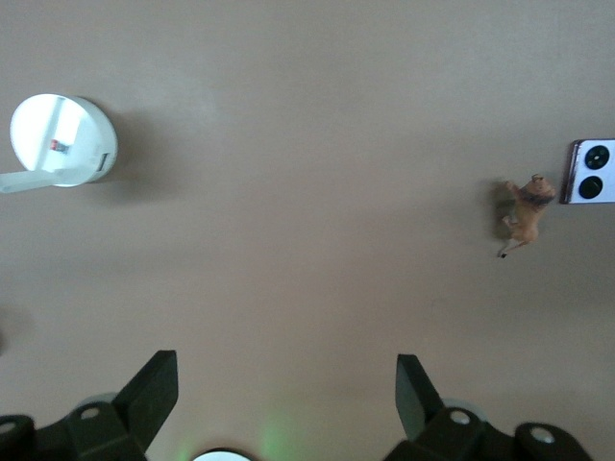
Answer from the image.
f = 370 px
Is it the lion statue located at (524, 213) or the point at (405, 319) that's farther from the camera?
point at (405, 319)
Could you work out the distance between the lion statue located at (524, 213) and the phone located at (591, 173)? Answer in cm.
11.2
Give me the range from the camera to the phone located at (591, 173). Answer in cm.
49.0
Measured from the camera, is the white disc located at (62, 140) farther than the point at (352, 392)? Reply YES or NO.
NO.
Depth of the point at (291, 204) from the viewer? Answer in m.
0.531
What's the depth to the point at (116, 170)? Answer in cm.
52.4
